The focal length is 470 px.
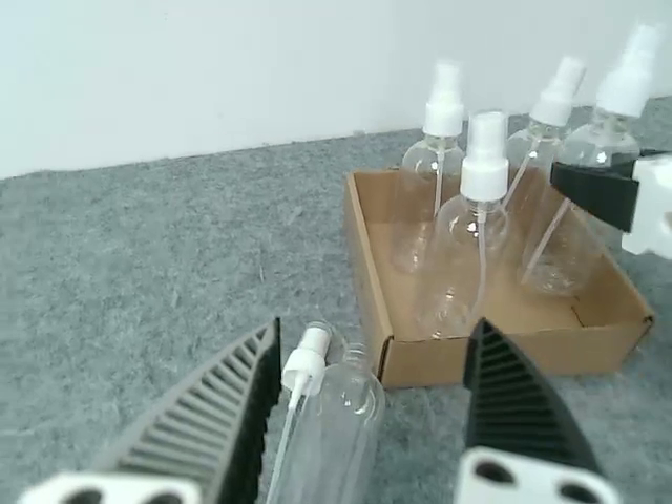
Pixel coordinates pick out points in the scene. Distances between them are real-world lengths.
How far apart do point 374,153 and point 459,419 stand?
0.289 metres

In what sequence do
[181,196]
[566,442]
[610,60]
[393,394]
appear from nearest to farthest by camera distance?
[566,442] < [393,394] < [181,196] < [610,60]

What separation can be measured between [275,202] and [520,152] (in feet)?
0.664

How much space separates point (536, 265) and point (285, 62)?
28.5 cm

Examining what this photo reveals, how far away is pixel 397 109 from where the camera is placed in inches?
19.84

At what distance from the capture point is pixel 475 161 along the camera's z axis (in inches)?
9.17

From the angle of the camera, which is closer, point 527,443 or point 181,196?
point 527,443

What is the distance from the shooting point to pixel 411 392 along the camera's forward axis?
282 mm

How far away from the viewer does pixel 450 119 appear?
276mm

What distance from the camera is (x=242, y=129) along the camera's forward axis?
1.536ft

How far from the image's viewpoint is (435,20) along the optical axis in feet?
1.486

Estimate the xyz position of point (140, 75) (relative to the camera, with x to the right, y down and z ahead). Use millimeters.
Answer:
(-166, -153, 409)

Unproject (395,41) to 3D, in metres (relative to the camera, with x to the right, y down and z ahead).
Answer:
(0.059, -0.203, 0.456)

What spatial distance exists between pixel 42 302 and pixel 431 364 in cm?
26.4

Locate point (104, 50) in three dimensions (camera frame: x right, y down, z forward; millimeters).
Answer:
(-187, -166, 389)

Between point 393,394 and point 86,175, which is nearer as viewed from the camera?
point 393,394

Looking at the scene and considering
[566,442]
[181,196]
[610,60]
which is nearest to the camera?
[566,442]

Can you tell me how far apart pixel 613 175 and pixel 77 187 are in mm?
413

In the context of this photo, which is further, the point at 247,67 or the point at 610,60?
the point at 610,60

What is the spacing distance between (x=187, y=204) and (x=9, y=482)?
0.237 metres

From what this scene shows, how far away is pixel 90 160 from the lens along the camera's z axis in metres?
0.444

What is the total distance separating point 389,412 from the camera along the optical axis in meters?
0.273

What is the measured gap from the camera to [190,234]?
382mm
